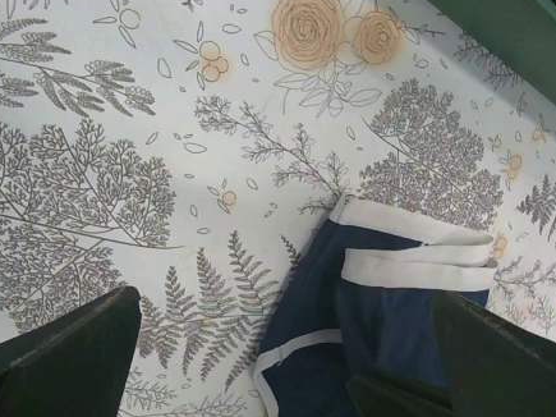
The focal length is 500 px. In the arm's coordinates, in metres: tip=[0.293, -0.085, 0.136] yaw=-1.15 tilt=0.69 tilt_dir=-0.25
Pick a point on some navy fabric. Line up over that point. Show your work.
Navy fabric: pixel (385, 325)
Spot straight below the gripper: (178, 200)
Offset right in the picture ≈ 0.115 m
Offset up in the picture ≈ -0.086 m
Picture right, in the arm's axes = (cos(yaw), sin(yaw)) = (cos(-1.15), sin(-1.15)) = (0.408, -0.913)
Picture up, in the arm's axes = (-sin(yaw), cos(yaw)) = (0.913, 0.408)
Move = offset right × picture right + offset up × picture up = 0.115 × (0.408, -0.913) + (-0.086) × (0.913, 0.408) = (-0.032, -0.140) m
New position = tip + move = (0.293, -0.085) + (-0.032, -0.140) = (0.261, -0.225) m
Distance to move = √((-0.032)² + (-0.140)²) = 0.144 m
Lined up already (within 0.02 m)? 0.144 ≥ 0.02, so no
